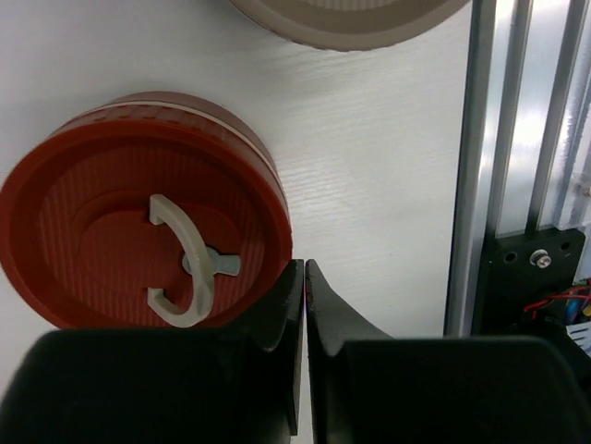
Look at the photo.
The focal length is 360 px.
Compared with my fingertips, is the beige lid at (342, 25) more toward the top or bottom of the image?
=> The beige lid at (342, 25) is closer to the top edge than the fingertips.
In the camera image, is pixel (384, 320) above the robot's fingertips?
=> No.
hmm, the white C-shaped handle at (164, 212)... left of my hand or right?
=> Left, as far as I can tell.
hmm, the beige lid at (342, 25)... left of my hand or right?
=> Right, as far as I can tell.
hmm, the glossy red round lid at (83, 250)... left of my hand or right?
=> Left, as far as I can tell.
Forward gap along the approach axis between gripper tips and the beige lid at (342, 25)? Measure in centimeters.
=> 4.3 cm forward.
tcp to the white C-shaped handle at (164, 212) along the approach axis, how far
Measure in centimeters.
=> Around 0.8 cm forward.
